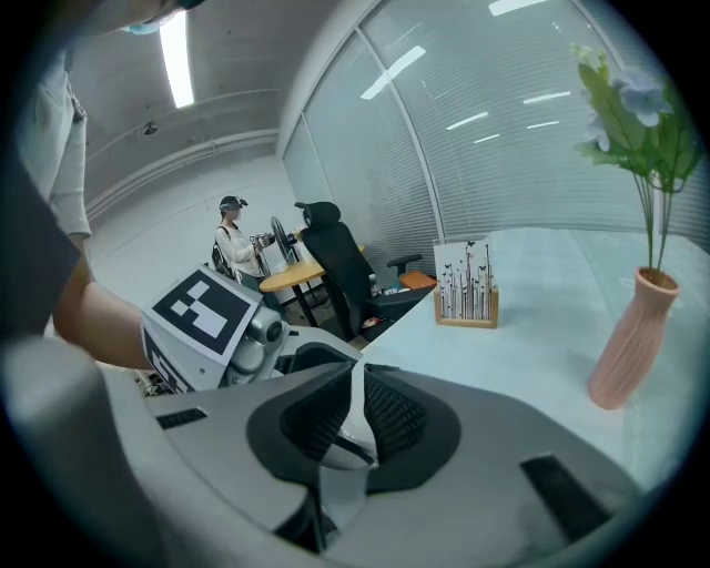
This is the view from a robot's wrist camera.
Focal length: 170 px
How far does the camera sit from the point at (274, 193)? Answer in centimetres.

238 centimeters

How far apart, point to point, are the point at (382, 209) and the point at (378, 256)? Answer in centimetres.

44 centimeters

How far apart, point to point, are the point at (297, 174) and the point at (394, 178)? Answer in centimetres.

172 centimeters

